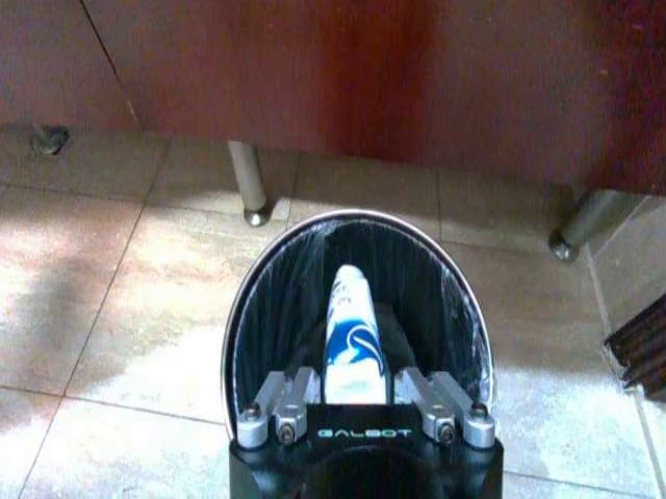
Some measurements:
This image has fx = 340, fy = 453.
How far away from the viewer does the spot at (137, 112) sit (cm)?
about 49.1 centimeters
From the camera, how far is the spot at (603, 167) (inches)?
about 17.5 inches
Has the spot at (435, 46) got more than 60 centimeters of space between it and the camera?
no
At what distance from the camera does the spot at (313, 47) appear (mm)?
about 394 millimeters
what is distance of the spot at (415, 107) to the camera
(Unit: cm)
about 42.7 centimeters
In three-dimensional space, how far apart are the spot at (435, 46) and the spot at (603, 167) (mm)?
about 268 millimeters
